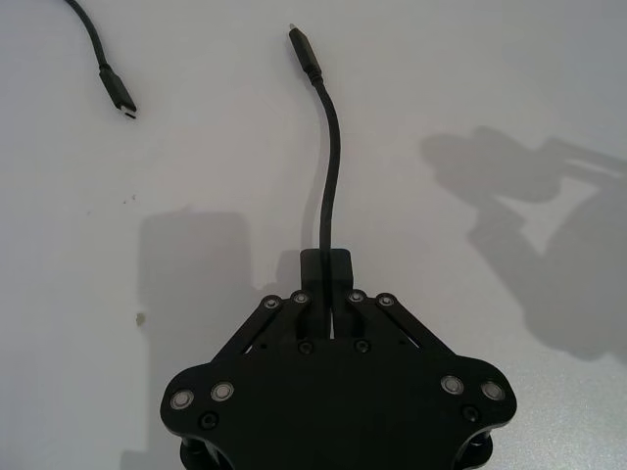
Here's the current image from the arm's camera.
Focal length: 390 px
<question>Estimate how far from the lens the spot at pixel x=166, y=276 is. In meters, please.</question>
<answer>Estimated at 0.179 m.</answer>
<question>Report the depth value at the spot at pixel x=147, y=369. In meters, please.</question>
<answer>Roughly 0.165 m from the viewpoint.</answer>
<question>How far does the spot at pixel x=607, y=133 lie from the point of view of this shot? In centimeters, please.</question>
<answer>Looks like 20.8 cm.</answer>
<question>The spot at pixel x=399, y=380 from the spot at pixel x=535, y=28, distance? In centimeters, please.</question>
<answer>The distance is about 23.7 cm.</answer>
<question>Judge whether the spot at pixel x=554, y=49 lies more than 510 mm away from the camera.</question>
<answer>No</answer>
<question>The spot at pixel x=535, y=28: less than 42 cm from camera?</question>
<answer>Yes</answer>
